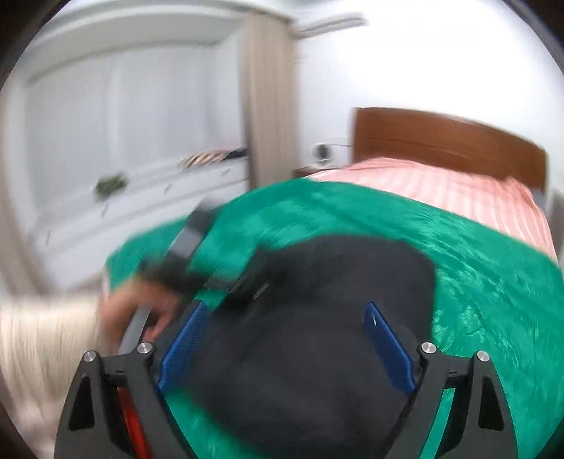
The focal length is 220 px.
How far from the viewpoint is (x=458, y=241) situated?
561 mm

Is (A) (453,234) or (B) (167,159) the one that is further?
(B) (167,159)

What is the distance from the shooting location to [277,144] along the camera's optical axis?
2126mm

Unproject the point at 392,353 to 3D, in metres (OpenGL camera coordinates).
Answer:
(0.050, -0.051, -0.080)

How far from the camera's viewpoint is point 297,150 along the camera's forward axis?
7.601ft

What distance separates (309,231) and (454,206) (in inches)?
36.38

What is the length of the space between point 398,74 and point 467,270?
1823 millimetres

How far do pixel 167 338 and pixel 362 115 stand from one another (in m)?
2.155

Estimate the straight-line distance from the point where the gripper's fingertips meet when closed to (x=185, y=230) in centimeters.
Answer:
14.7

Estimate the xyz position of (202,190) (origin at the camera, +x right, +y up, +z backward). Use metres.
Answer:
(-0.786, 0.492, -1.878)

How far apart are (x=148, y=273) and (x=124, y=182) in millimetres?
1756

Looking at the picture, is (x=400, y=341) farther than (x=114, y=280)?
No

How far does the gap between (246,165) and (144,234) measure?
5.503 feet

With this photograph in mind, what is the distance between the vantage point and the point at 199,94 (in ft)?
6.871

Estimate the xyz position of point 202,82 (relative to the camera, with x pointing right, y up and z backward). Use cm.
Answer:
(-106.8, 207.2, -204.1)

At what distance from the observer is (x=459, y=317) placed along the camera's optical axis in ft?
0.938

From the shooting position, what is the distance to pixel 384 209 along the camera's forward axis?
79.7 cm

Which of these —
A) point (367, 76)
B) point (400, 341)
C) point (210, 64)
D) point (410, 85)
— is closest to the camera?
point (400, 341)

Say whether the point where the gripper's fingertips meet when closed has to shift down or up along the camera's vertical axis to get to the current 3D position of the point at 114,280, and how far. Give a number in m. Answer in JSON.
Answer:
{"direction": "down", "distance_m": 0.074}

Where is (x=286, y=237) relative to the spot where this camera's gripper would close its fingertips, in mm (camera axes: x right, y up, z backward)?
(1, 51, -494)

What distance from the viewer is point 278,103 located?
1.960 meters

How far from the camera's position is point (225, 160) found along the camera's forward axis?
204.0cm

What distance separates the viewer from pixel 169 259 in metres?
0.195

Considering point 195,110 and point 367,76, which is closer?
point 367,76

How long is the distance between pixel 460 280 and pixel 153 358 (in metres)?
0.584

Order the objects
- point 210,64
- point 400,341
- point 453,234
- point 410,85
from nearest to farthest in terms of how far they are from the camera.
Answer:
point 400,341 < point 453,234 < point 410,85 < point 210,64

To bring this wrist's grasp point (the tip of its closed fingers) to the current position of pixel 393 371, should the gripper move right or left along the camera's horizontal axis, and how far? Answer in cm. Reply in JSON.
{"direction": "right", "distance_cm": 4.8}
